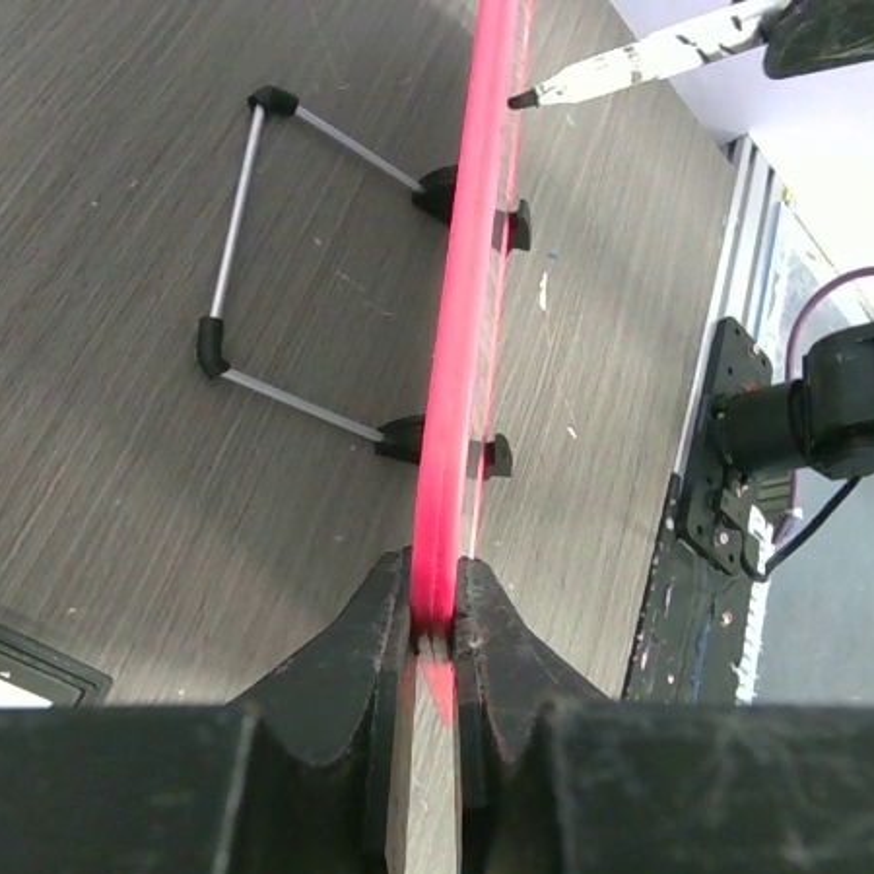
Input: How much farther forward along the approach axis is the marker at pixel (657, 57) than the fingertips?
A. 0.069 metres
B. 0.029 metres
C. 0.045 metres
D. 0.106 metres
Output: D
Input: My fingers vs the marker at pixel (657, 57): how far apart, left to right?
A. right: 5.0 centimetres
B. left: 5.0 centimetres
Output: A
